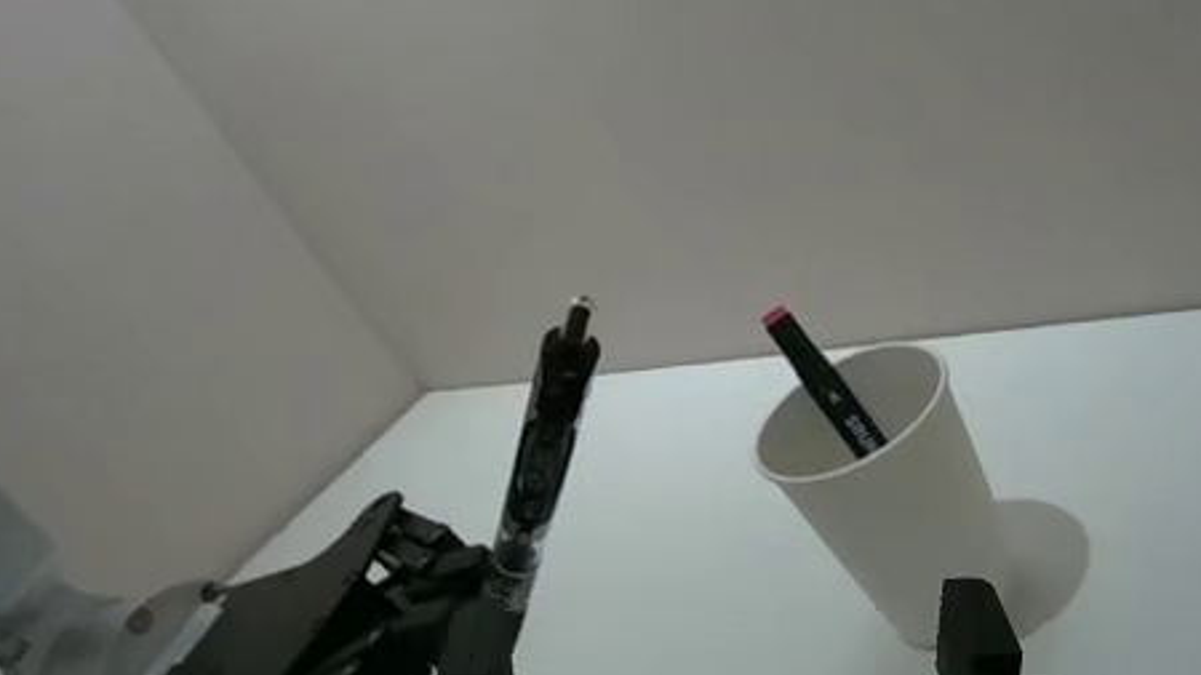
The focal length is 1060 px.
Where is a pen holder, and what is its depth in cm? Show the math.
Pixel: (903, 513)
Edges: (827, 543), (968, 438)
Size in the image = √((968 − 827)² + (543 − 438)²) = 176 px
True size ≈ 7.2 cm
Distance = focal length × true size ÷ size in the image = 1060 × 7.2 ÷ 176 = 43.4 cm
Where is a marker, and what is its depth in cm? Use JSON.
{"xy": [820, 380], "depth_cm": 45.5}
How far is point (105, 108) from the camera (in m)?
0.920
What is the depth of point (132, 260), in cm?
93.0
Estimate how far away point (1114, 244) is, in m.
0.570
